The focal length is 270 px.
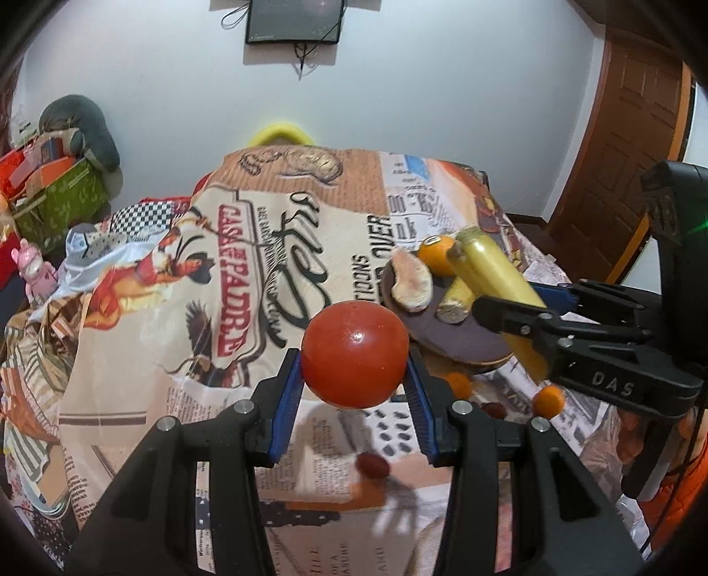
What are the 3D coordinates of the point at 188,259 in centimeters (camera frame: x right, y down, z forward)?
(-19.8, -3.1, 27.9)

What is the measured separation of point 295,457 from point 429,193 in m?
0.514

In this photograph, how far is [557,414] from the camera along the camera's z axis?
8.23 inches

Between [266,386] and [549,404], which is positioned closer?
[266,386]

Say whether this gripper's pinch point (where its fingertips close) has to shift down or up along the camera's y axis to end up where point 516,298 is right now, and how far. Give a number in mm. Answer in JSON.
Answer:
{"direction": "up", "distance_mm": 27}

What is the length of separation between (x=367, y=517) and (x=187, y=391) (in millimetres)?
186

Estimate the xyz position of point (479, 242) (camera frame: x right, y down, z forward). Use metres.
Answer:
(0.076, -0.026, 0.153)

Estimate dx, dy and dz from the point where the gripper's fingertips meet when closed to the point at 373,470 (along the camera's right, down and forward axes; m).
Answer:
(0.014, 0.104, 0.040)

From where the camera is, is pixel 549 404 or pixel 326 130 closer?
pixel 549 404

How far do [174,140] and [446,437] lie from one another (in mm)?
1456

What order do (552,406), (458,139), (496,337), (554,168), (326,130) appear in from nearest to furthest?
(552,406)
(496,337)
(326,130)
(458,139)
(554,168)

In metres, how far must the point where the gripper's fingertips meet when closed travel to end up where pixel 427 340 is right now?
0.158

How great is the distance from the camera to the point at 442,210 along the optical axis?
0.495 metres

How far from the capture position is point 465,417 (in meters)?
0.069

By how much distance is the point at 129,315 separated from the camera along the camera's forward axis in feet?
0.664

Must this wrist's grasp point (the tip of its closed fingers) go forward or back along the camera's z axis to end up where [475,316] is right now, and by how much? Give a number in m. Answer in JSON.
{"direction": "forward", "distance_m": 0.020}

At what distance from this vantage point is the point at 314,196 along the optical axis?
1.411 feet

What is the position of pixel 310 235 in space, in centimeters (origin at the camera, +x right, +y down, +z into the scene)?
(-6.2, -7.2, 37.7)

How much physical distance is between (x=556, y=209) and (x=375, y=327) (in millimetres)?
2437

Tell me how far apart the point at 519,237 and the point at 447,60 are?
3.749 feet

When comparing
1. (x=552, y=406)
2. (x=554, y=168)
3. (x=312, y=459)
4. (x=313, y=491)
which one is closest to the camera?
(x=313, y=491)

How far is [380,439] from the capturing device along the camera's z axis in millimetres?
200

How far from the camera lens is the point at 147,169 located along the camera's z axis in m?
0.987

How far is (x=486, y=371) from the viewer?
259 millimetres

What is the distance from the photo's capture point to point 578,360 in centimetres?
7.5

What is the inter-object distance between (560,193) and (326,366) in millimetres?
2435

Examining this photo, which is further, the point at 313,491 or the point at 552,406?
the point at 552,406
